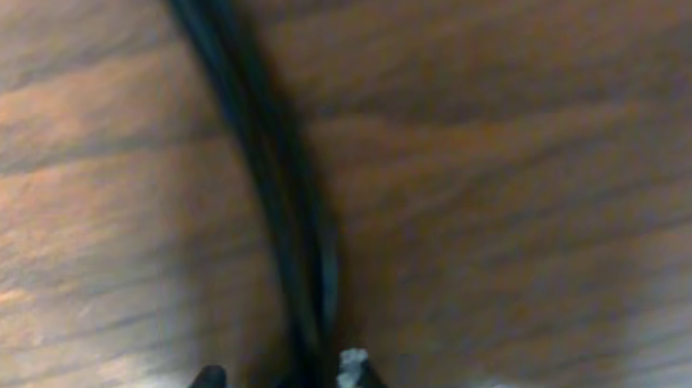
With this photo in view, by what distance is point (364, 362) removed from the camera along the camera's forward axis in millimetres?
96

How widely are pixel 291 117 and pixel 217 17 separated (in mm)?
19

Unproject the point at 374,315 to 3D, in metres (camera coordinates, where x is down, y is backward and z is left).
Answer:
(0.019, -0.096, -0.004)

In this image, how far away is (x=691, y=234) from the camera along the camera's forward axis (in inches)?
3.46

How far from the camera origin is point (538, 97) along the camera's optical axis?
0.287ft

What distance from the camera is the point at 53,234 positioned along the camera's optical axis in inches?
4.01

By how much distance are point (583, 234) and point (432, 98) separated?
0.028 metres

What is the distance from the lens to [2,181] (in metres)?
0.102

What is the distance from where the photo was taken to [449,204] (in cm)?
9.2

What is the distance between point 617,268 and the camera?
0.295 ft

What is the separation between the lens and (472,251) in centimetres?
9.2

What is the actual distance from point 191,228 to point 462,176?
1.70 inches

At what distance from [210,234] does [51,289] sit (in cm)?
3.3

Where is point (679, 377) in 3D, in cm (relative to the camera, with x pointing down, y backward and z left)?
(2.6, -9.1, -4.6)

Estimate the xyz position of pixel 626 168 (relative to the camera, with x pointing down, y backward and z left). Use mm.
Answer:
(-3, -88, -37)

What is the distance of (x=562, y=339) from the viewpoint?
93mm

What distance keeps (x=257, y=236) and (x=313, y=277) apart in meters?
0.011
